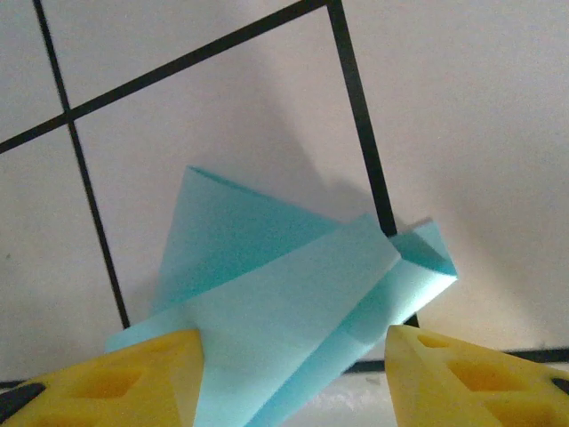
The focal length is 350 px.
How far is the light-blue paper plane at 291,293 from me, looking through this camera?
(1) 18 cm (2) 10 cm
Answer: 2
